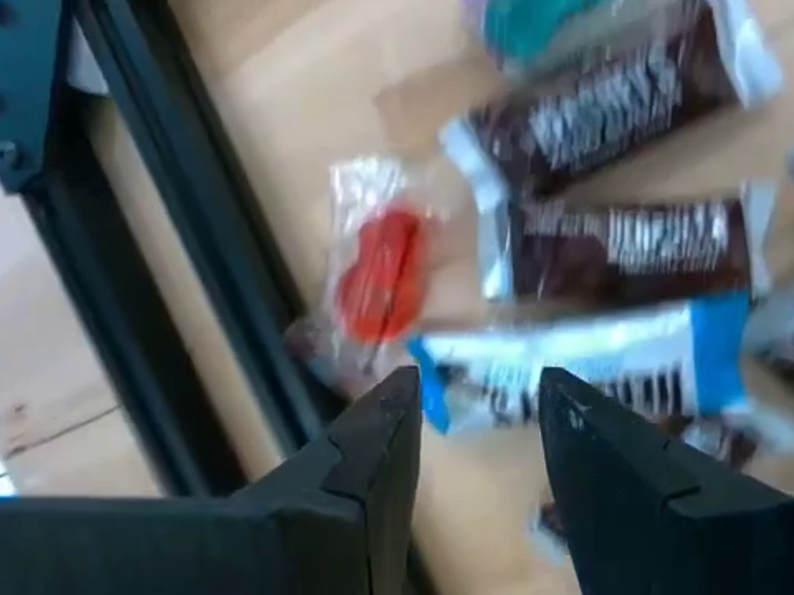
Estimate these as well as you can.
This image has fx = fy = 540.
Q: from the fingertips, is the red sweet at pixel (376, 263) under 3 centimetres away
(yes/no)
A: no
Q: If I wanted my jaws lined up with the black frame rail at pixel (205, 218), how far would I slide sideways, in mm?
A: To be in line with the black frame rail at pixel (205, 218), the fingertips should slide 84 millimetres to the left.
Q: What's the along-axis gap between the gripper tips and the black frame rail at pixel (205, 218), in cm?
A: In the gripper's forward direction, the gap from the tips to the black frame rail at pixel (205, 218) measures 7.2 centimetres.
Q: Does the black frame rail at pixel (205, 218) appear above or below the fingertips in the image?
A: In the image, the black frame rail at pixel (205, 218) is above the fingertips.
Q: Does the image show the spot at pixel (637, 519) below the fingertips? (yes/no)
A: Yes.
